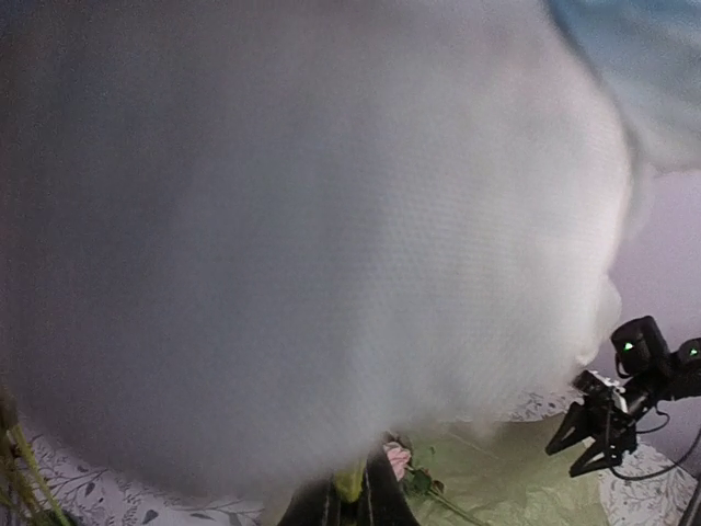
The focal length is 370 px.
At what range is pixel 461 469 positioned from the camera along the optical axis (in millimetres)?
542

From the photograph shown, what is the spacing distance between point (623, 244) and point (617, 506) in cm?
51.8

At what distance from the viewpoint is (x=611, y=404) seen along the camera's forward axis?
362 millimetres

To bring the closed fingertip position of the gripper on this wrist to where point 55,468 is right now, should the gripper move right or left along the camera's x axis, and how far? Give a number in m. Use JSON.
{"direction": "left", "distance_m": 0.490}

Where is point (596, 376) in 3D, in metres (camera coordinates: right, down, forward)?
(0.300, 0.142, 0.366)

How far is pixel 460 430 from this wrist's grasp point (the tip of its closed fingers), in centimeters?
63.4

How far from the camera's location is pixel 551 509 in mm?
437

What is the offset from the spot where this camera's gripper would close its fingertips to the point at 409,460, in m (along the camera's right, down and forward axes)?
(0.095, 0.261, 0.420)

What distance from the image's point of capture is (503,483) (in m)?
0.500

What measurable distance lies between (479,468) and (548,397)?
281 mm

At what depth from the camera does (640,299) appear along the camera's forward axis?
615 millimetres

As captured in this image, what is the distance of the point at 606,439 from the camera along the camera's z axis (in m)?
0.346

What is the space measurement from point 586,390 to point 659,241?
17.10 inches

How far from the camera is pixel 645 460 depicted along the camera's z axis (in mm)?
508

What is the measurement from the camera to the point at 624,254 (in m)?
0.639

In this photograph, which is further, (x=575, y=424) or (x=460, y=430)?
(x=460, y=430)

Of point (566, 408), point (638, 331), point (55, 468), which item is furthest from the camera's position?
point (566, 408)

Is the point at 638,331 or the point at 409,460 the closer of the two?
the point at 638,331

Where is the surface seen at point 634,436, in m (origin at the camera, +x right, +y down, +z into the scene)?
(0.369, 0.229, 0.342)

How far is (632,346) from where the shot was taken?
1.286 feet

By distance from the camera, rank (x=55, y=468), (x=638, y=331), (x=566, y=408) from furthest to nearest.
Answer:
(x=566, y=408) > (x=55, y=468) > (x=638, y=331)

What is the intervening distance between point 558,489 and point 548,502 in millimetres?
30

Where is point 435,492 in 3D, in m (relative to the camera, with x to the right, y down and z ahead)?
(0.135, 0.359, 0.485)

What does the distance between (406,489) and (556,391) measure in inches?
17.81

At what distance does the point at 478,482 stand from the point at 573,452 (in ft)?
0.617
